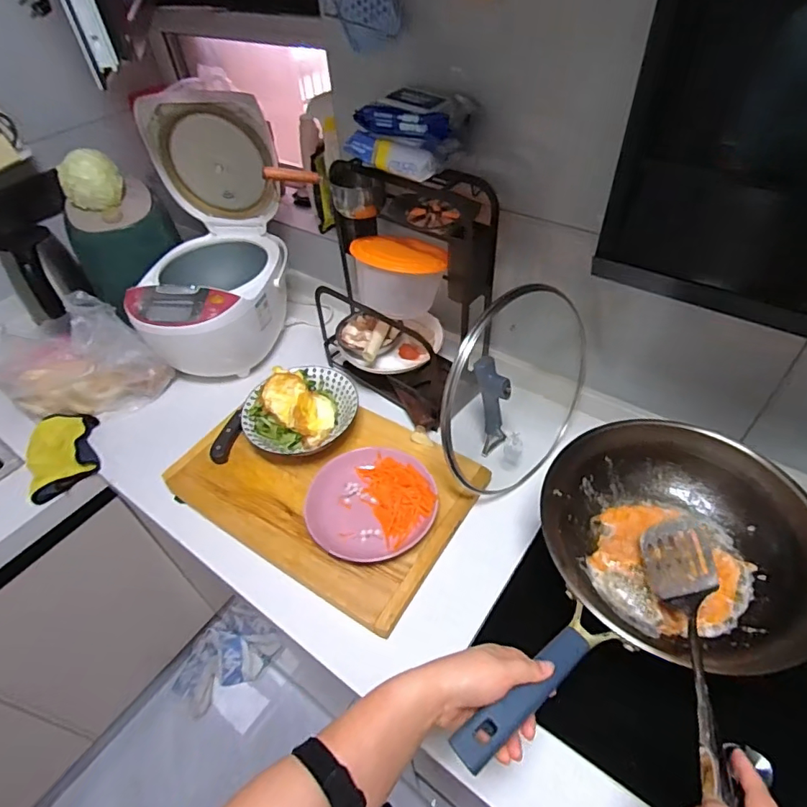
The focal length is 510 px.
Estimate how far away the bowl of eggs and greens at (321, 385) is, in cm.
91.0
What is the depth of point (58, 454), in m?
0.920
